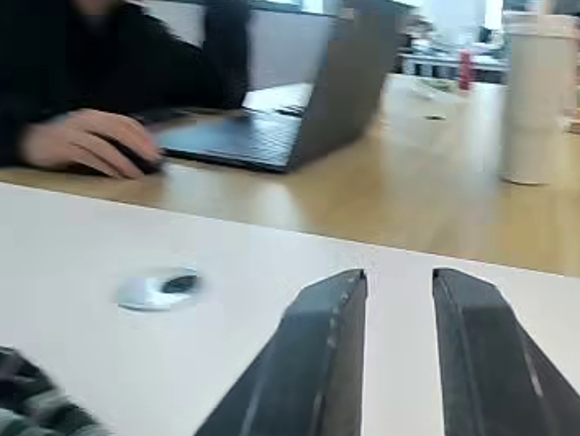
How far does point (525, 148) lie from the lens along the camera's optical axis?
59.8 cm

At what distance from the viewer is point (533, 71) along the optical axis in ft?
1.802

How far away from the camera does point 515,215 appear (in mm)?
516

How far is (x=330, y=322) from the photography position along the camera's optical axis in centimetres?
7.2

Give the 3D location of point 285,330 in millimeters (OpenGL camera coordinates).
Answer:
(-1, -16, -73)

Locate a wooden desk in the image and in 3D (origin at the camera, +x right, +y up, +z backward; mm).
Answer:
[546,212], at (288, 9, -527)

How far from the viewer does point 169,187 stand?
0.620m

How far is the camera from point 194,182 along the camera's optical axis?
0.637 m

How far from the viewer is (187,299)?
1.176ft

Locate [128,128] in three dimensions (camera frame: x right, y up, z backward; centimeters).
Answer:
(-19.0, 10.5, -67.0)

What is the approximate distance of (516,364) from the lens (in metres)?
0.059

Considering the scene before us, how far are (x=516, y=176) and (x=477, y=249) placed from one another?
0.240m
